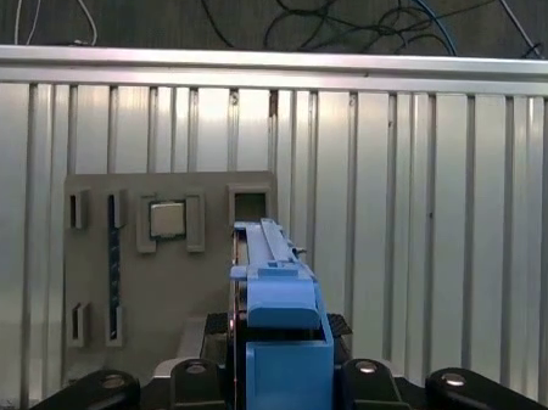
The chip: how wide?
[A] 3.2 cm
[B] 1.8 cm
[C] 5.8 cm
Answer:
[A] 3.2 cm
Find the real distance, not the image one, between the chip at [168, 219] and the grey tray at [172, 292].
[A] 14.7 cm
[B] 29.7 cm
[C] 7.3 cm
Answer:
[C] 7.3 cm
